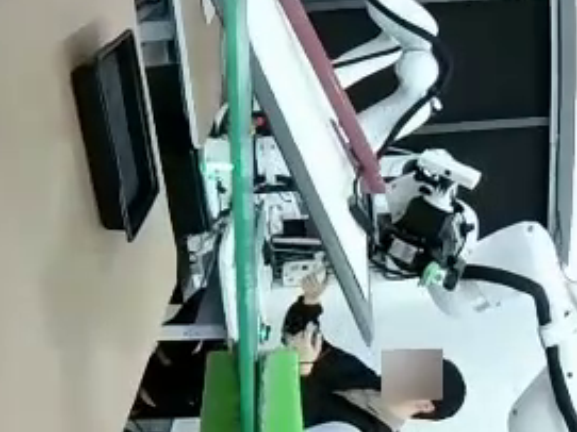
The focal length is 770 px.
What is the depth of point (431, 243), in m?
0.924
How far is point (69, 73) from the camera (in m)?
0.681
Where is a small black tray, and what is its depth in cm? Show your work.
Position in the image: (109, 81)
Opposite edges: (101, 48), (137, 232)
Size in the image = sqrt((137 - 101)**2 + (232 - 48)**2) = 187 px
Physical size ~ 18.4 cm
Distance = focal length * physical size / size in the image = 770 * 18.4 / 187 = 75.8 cm
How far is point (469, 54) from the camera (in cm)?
464.2
